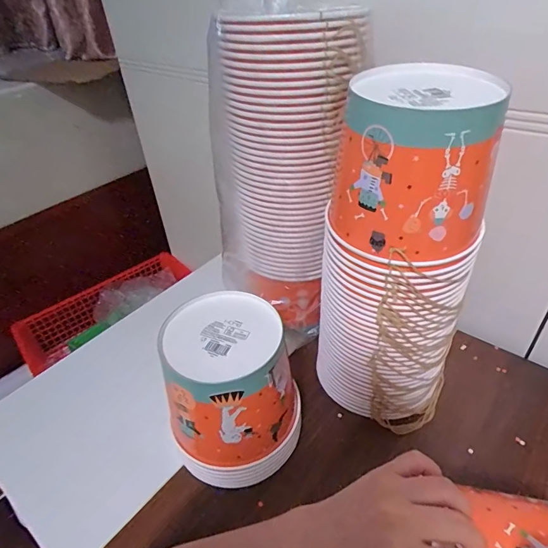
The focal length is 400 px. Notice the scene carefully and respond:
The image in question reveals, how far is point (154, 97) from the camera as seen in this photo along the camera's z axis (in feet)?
3.673

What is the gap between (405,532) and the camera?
0.811ft

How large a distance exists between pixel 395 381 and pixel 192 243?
40.45 inches

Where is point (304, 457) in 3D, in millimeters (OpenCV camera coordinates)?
(37, 225, 488)

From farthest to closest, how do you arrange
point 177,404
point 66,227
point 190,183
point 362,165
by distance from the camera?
point 190,183 → point 66,227 → point 177,404 → point 362,165

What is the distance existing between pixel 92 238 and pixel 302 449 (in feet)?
2.590

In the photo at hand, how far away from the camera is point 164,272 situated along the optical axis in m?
1.185

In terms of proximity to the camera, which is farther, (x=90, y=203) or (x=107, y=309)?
(x=107, y=309)

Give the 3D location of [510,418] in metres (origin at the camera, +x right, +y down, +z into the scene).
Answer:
(0.308, 0.188, 0.518)

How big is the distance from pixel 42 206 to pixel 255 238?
603mm

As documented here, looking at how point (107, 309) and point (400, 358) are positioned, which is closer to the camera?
point (400, 358)

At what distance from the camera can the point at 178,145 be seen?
3.856ft

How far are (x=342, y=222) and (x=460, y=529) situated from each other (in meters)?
0.263

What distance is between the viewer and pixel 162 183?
1.182 metres

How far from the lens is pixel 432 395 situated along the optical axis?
53.6 cm

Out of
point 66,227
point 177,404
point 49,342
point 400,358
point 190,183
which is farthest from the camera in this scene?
point 190,183

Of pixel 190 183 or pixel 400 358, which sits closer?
pixel 400 358

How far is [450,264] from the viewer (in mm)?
378

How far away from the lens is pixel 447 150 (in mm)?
311

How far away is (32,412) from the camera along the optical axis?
0.611 metres

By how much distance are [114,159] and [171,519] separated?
2.676 feet

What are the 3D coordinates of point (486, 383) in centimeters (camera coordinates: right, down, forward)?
(29.9, 15.4, 56.1)

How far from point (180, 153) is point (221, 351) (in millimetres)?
949
